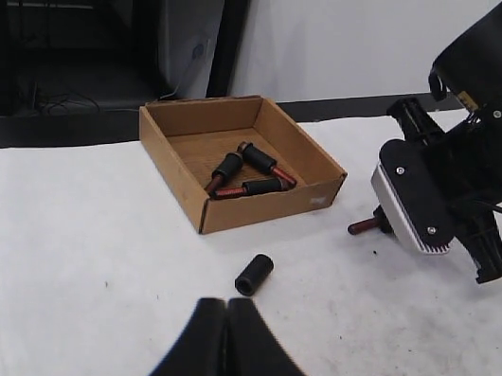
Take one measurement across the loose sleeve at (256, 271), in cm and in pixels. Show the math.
True size: about 3.7 cm
Edge pixels: (240, 292), (269, 257)
Size in pixels = sqrt((269 - 240)^2 + (292 - 257)^2) = 45 px
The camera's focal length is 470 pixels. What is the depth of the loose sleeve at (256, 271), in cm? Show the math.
Depth = focal length * true size / size in pixels = 470 * 3.7 / 45 = 38.6 cm
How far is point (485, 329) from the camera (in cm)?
37.9
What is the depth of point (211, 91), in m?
1.56
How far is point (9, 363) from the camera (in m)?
0.28
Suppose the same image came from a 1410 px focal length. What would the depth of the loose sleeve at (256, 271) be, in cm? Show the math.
Depth = focal length * true size / size in pixels = 1410 * 3.7 / 45 = 115.9 cm
